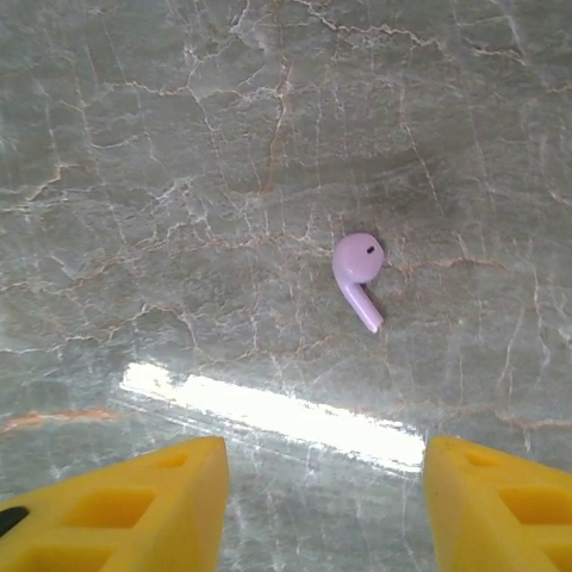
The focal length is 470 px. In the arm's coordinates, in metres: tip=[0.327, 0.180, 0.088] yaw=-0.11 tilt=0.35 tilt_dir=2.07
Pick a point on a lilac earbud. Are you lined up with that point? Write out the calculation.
Lilac earbud: at (358, 255)
Going straight down, the gripper lands at: (366, 350)
Error right in the picture: about -0.002 m
Error up in the picture: about 0.034 m
Picture right, in the arm's axes = (cos(yaw), sin(yaw)) = (cos(-0.11), sin(-0.11)) = (0.994, -0.110)
Picture up, in the arm's axes = (-sin(yaw), cos(yaw)) = (0.110, 0.994)
Move = error right * picture right + error up * picture up = -0.002 * (0.994, -0.110) + 0.034 * (0.110, 0.994) = (0.002, 0.034) m
Goal = tip + move = (0.327, 0.180) + (0.002, 0.034) = (0.329, 0.214) m
Length of the move = sqrt(0.002^2 + 0.034^2) = 0.034 m
Lined up (within 0.02 m)? 0.034 >= 0.02, so no
